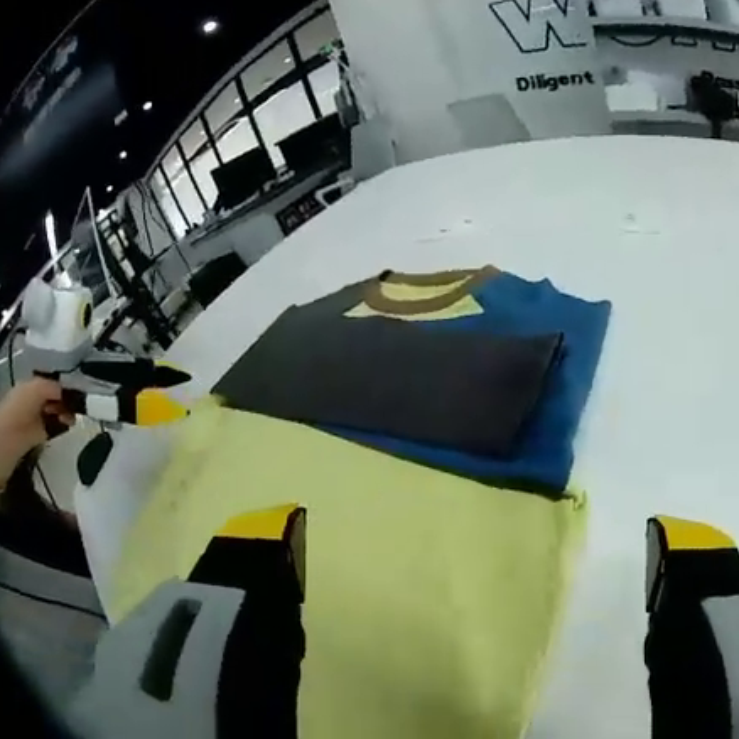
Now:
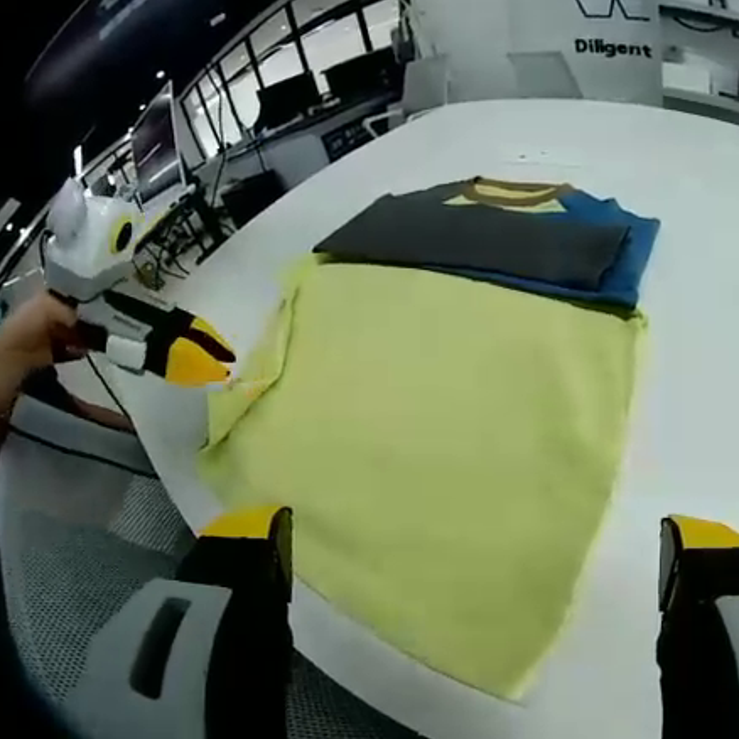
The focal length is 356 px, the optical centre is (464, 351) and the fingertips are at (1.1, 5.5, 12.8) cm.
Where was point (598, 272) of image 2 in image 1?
[513, 427]
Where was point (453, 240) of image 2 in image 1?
[338, 382]
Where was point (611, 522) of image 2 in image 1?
out of view
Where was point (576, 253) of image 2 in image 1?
[486, 394]
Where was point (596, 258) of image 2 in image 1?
[512, 402]
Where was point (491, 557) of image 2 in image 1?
out of view
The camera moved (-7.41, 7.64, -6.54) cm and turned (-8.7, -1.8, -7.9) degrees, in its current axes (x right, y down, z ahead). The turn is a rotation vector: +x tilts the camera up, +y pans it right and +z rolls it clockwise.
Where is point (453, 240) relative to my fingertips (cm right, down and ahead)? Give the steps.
In image 1: (338, 382)
Lens distortion: small
Corrected for the turn = (338, 382) rotated by (8.7, 1.8, 7.9) degrees = (351, 311)
Shift in x = 351 − 453 = -102 px
Pixels from centre = 351 − 464 = -113 px
Depth = (focal length × move right − pixels from centre × move ahead) ÷ shift = (356 × (-7.41) − (-113) × (-6.54)) ÷ (-102) = (-2637.96 − 739.02) ÷ (-102) = -3376.98 ÷ (-102) = 33.1 cm
Right of the camera ≈ -1.1 cm
Down from the camera ≈ -10.8 cm
Offset = (right, down, depth) − fingertips = (-1.1, -10.8, 33.1) − (1.1, 5.5, 12.8) = (-2.2, -16.3, 20.3) cm
Would the fingertips close on that exact spot? no
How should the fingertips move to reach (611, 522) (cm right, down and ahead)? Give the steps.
In image 1: out of view, so can't triangulate
Estimated depth ≈ 14.5 cm
Right of the camera ≈ 7.0 cm
Down from the camera ≈ 8.1 cm
Offset = (right, down, depth) − fingertips = (7.0, 8.1, 14.5) − (1.1, 5.5, 12.8) = (5.9, 2.6, 1.7) cm
Would the fingertips close on that exact spot? no
